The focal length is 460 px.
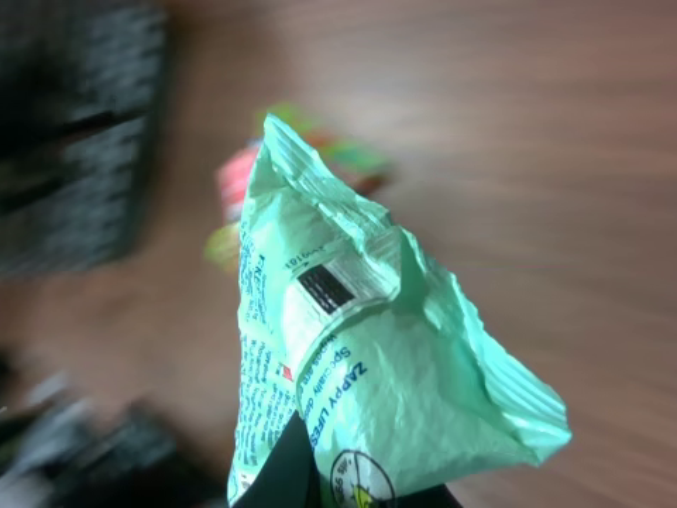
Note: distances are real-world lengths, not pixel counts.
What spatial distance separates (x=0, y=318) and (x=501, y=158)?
872 millimetres

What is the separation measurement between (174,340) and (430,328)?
54.4cm

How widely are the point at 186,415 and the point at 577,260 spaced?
1.482 ft

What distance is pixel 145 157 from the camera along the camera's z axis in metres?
0.60

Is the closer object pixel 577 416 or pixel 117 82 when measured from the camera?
pixel 577 416

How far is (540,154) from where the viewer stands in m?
0.32

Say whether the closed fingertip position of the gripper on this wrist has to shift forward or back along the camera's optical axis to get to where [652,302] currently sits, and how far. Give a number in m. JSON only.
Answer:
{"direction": "forward", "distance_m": 0.178}

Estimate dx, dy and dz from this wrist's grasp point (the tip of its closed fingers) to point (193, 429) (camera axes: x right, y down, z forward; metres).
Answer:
(-0.168, 0.167, 0.434)

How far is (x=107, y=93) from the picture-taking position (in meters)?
0.55

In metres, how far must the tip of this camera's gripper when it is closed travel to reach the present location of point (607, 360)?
0.26

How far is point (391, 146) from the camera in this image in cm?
39.9

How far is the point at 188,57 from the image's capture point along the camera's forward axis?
0.60m

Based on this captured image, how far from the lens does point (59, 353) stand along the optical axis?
75.4 centimetres

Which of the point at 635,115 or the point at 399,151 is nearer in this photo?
the point at 635,115

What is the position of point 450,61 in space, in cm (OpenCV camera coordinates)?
(9.2, -15.8, 37.1)

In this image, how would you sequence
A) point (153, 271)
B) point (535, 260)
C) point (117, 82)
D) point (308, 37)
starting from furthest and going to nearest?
point (153, 271) > point (117, 82) > point (308, 37) > point (535, 260)

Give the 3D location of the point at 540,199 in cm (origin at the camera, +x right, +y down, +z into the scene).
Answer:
(14.3, -3.8, 31.8)

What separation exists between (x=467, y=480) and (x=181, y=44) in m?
0.60

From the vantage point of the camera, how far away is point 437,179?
368 mm

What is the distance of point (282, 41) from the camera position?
0.49 meters

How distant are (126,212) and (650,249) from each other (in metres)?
0.56

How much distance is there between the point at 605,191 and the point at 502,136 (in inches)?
3.30

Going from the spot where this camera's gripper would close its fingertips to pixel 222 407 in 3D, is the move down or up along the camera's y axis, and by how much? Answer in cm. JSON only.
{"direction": "down", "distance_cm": 13.2}

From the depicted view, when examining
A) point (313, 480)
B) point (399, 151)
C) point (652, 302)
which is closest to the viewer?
point (313, 480)

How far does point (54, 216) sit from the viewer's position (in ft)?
1.75

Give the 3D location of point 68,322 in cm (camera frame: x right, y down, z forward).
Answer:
(-43.2, 11.0, 74.2)

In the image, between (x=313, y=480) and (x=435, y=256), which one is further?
(x=435, y=256)
